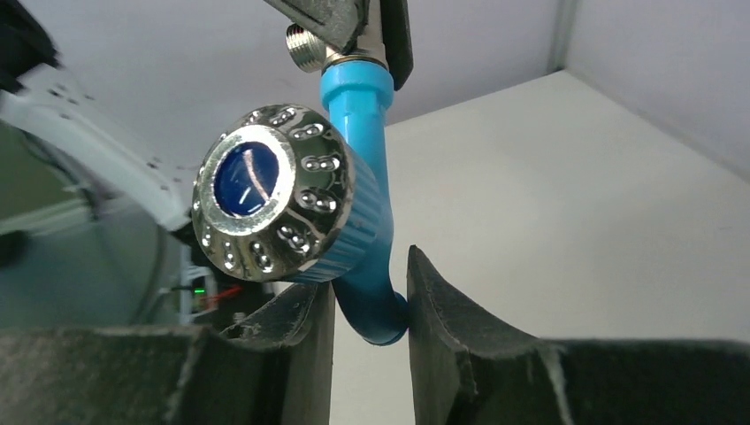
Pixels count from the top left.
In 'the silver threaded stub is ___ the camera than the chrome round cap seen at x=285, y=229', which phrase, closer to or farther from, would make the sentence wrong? closer to
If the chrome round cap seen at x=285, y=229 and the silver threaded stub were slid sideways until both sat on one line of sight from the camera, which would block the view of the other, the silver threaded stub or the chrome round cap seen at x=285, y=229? the chrome round cap
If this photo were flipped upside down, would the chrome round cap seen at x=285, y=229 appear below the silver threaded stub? no
